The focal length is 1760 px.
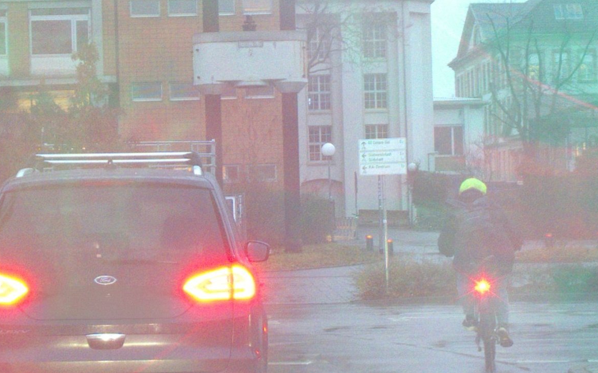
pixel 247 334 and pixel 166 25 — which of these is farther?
pixel 166 25

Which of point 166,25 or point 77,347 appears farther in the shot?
point 166,25

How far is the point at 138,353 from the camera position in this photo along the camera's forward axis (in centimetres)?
949

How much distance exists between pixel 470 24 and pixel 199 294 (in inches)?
191

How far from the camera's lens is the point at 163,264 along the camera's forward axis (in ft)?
31.7

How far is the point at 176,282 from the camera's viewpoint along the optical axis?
9.56 metres

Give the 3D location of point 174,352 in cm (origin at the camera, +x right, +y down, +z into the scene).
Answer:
(-67, 90, 952)

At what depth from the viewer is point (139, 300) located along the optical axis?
9.57 meters

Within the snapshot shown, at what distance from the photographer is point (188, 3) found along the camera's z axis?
254 feet

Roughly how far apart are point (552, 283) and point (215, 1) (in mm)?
66366

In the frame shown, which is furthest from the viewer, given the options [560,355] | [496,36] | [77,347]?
[496,36]

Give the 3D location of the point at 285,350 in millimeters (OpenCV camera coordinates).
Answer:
(-71, 892, 9599)

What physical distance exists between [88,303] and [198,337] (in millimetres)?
626

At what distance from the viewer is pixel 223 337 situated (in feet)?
31.4

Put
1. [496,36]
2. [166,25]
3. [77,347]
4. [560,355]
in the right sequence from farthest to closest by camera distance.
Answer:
[166,25] > [496,36] > [560,355] > [77,347]

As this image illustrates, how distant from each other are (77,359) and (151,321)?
45 centimetres

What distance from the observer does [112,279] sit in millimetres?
9559

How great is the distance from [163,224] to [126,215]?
21 centimetres

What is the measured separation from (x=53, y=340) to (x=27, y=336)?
0.60 feet

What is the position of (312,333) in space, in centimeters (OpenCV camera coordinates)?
(8, 81, 979)

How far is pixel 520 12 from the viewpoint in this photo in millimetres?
13665

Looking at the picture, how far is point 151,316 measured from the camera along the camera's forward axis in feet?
31.3

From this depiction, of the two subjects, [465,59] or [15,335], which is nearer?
[15,335]
